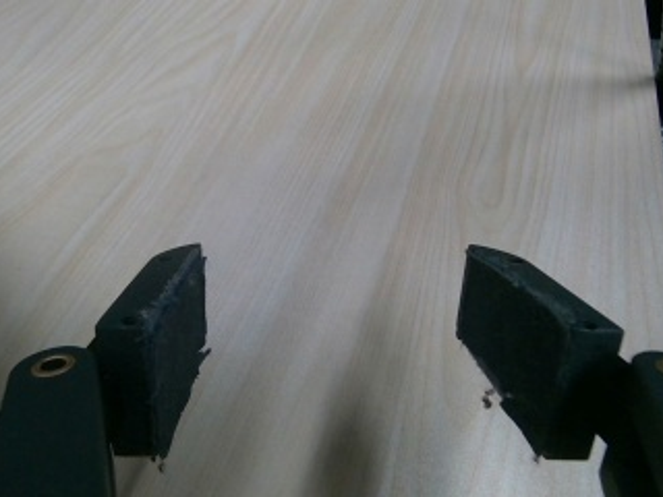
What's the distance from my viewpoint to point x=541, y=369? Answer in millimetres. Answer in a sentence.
From where the picture was taken, point x=541, y=369 is about 78 millimetres away.
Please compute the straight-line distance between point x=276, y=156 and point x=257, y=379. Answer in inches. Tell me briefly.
Straight-line distance, point x=276, y=156 to point x=257, y=379: 4.3 inches.
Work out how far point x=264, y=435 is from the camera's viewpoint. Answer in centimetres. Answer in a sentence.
The distance from the camera to point x=264, y=435 is 13.9 centimetres.
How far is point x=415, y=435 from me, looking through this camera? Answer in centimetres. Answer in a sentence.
The z-distance from the camera to point x=415, y=435 is 14.1 centimetres.
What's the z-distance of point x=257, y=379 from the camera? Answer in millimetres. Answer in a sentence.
Looking through the camera, point x=257, y=379 is about 149 millimetres away.
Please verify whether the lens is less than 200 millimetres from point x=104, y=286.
Yes
